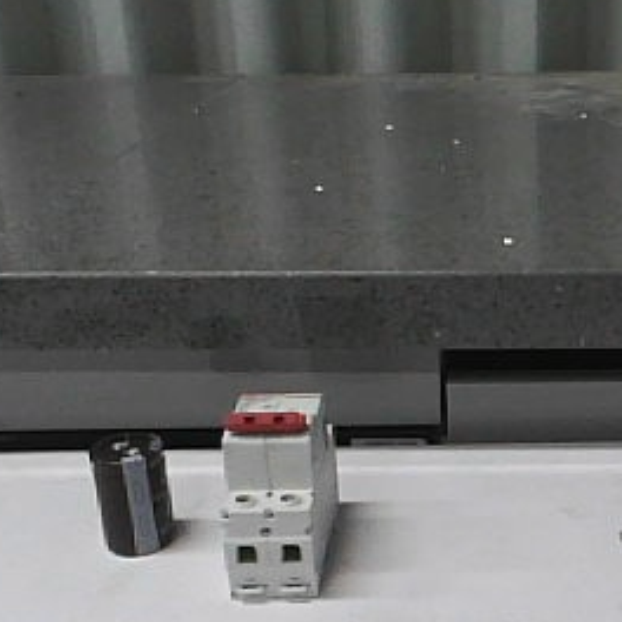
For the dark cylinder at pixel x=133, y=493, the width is 29 millimeters.
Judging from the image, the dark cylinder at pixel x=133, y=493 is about 51 millimeters long.
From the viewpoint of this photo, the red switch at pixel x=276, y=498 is 445 millimeters away.
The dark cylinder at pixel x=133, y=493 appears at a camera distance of 476 millimeters.
